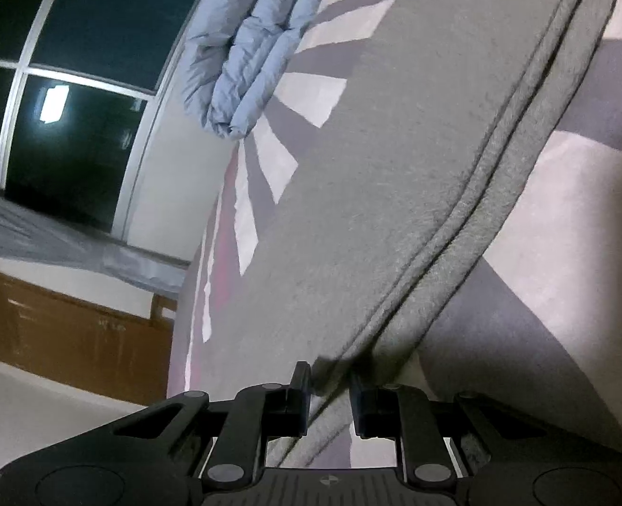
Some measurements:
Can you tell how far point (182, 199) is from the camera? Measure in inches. approx. 70.6 inches
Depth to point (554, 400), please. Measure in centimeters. approx. 8.3 centimeters
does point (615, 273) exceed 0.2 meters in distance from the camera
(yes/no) no
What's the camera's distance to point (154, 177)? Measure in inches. approx. 67.6 inches
